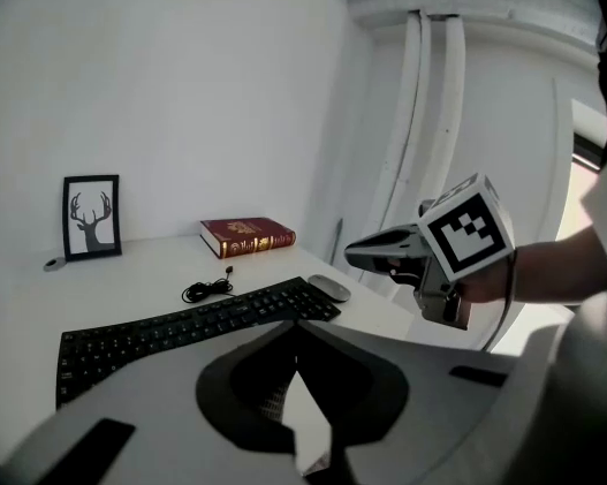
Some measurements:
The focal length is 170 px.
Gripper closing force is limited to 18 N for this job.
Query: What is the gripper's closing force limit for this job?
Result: The closing force limit is 18 N.
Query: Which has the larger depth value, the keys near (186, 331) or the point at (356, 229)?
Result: the point at (356, 229)
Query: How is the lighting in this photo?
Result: The lighting is uneven, with a brighter area at the right and dim, greyish shadows over much of the scene.
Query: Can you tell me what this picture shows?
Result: A white desk against a white wall holds a black keyboard, a mouse, a coiled black cable, a thick red book and a framed deer picture, while someone on the right holds a gripper device with a black-and-white marker cube.
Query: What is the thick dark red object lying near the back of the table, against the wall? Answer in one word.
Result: Book
